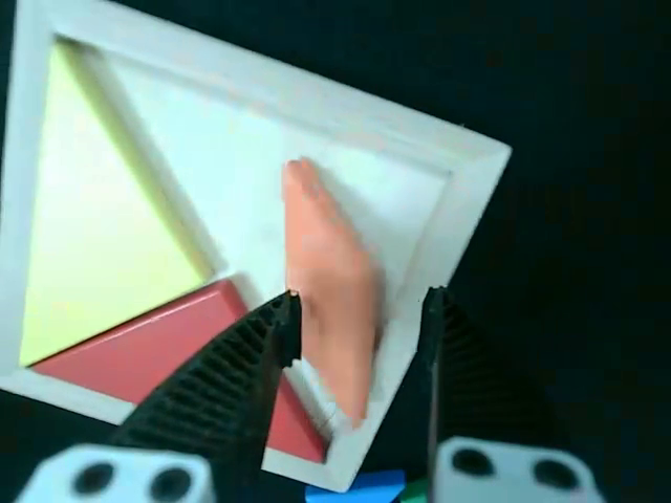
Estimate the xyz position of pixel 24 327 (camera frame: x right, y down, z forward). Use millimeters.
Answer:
(-93, 25, 146)

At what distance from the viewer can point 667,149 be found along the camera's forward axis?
12.3cm

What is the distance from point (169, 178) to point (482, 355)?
9.1 cm

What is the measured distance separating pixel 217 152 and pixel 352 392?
0.08 meters

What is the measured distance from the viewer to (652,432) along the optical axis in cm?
15.5

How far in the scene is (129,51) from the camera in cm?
11.9

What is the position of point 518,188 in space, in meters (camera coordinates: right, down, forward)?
(0.051, -0.015, 0.128)

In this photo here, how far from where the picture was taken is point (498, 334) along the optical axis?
144mm

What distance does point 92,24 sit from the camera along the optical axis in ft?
0.38

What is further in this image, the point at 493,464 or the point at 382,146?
the point at 382,146

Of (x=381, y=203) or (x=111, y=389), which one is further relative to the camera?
(x=111, y=389)

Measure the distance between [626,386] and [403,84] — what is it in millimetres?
116

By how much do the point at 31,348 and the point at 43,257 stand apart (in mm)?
31

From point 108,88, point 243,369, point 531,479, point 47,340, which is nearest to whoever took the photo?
point 531,479

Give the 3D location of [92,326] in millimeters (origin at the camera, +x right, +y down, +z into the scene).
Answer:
(-71, 25, 144)

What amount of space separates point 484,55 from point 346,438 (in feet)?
0.39

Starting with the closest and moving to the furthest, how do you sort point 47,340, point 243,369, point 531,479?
point 531,479
point 243,369
point 47,340

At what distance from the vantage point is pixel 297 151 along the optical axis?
0.13 m

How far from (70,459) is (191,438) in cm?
1.8

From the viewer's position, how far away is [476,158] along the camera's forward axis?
120 mm

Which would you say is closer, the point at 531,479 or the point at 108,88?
the point at 531,479

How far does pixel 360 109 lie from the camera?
4.66 inches

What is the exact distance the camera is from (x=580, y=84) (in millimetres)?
119
